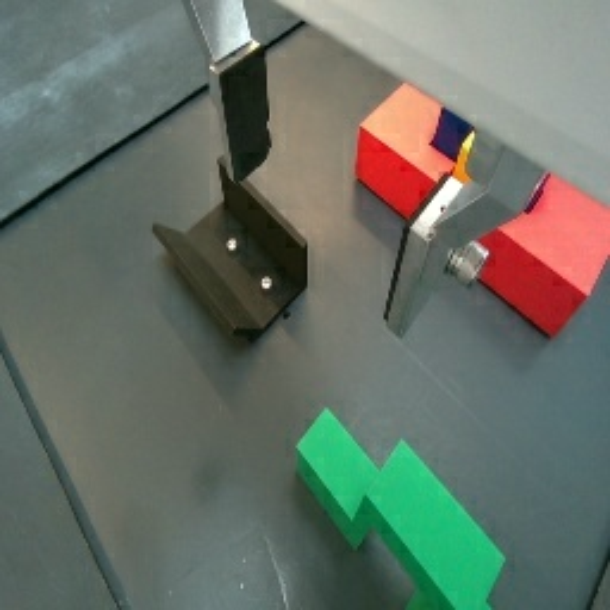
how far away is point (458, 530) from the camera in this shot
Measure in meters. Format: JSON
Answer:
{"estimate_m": 0.176}
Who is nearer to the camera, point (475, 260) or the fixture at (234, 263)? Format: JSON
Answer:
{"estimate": "point (475, 260)"}
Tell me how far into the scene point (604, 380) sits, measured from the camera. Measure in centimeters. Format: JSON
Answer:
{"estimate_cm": 31.6}
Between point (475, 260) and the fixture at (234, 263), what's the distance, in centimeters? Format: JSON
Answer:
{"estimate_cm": 28.0}
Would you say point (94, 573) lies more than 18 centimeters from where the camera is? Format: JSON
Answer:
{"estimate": true}
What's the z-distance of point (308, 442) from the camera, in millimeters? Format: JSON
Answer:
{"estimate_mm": 249}
